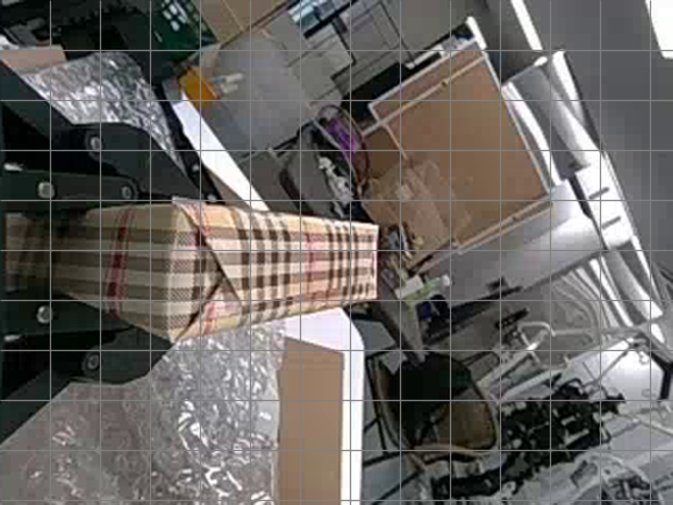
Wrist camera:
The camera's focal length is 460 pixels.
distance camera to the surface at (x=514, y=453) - 2.87 m
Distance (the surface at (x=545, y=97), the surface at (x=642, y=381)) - 3.59 m
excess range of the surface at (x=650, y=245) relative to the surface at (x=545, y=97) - 0.86 m
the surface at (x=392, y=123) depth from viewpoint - 3.31 m
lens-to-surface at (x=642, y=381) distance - 4.97 m
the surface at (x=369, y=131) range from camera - 3.33 m
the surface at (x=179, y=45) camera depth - 2.76 m
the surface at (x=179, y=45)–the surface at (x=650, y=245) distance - 4.84 m
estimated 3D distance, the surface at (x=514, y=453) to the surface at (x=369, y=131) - 2.43 m
